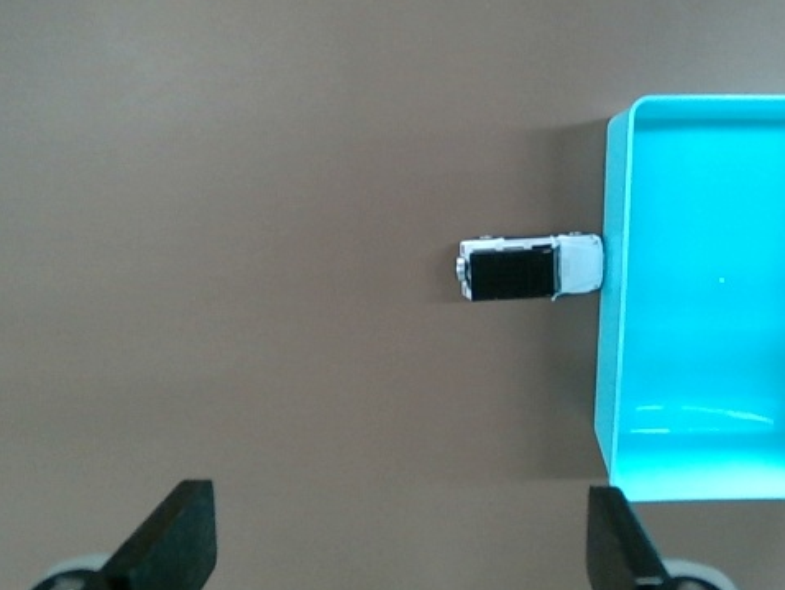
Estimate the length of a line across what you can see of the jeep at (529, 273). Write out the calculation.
Actual span ~ 5.2 cm
Edges: (528, 237), (531, 297)
Apparent span = sqrt((531 - 528)**2 + (297 - 237)**2) = 60 px
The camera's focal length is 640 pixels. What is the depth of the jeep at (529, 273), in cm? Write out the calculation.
Distance from the camera = focal length * actual span / apparent span = 640 * 5.2 / 60 = 55.5 cm
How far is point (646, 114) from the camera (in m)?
0.52
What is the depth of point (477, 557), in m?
0.64
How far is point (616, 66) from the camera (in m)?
0.55
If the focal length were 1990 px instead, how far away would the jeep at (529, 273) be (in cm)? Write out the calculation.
Distance from the camera = focal length * actual span / apparent span = 1990 * 5.2 / 60 = 172.5 cm
